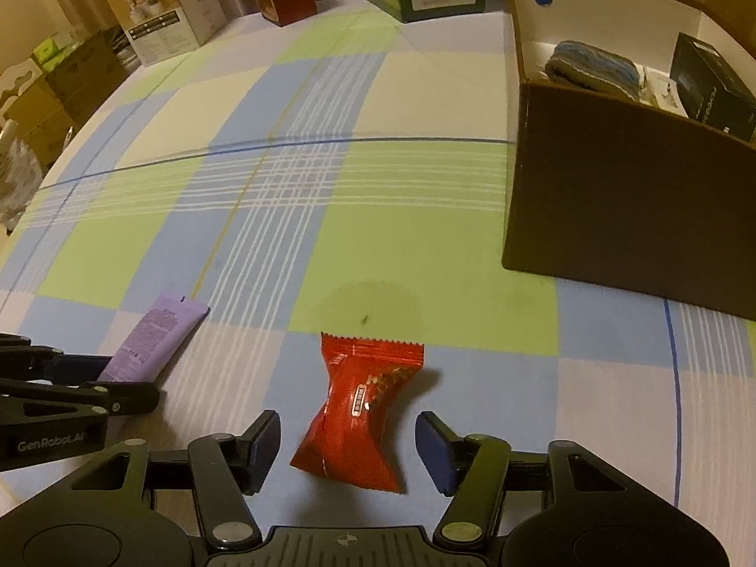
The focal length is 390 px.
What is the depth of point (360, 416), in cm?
13.8
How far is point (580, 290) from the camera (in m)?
0.189
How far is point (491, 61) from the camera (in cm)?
31.3
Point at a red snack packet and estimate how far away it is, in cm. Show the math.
Position in the image: (366, 370)
Opposite edges: (345, 482), (369, 340)
Size in the image = √((369 - 345)² + (482 - 340)²) = 144 px
Physical size ≈ 5.6 cm
Depth = focal length · physical size / size in the image = 390 · 5.6 / 144 = 15.2 cm
